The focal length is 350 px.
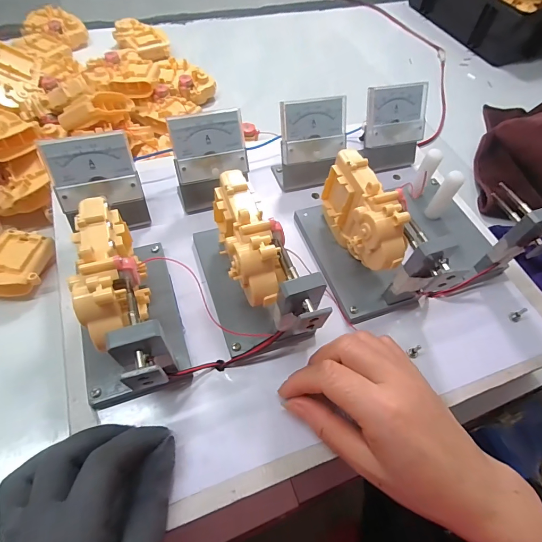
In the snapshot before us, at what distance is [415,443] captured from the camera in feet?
0.641

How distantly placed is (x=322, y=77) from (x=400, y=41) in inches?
8.49

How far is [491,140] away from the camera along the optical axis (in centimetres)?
51.7

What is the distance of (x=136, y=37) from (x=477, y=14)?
2.012 ft

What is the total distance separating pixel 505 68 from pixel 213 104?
558mm

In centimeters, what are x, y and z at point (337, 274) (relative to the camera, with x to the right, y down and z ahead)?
(5.8, 0.3, 30.4)

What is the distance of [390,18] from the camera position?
737 millimetres

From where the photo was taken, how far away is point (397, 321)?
0.977ft

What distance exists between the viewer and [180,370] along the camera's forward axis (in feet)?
0.815

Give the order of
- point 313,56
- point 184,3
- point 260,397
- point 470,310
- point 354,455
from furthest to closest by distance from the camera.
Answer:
point 184,3 > point 313,56 > point 470,310 > point 260,397 > point 354,455

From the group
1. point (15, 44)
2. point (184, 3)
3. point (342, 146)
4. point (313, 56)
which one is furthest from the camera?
point (184, 3)

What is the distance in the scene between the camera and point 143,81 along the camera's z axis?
0.461 metres

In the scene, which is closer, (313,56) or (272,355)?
(272,355)

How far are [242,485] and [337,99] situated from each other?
0.327 m

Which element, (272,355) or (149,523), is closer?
(149,523)

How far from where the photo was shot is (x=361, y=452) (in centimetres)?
21.6

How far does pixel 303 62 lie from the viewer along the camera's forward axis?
632 millimetres

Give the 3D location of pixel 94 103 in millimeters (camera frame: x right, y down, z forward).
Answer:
(-201, -190, 399)

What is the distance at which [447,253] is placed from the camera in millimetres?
244

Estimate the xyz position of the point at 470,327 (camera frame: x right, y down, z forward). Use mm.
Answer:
(168, 48, 296)

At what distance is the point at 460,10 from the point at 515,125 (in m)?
0.352

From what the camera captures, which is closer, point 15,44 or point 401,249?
point 401,249

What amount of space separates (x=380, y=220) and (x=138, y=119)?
37.9cm
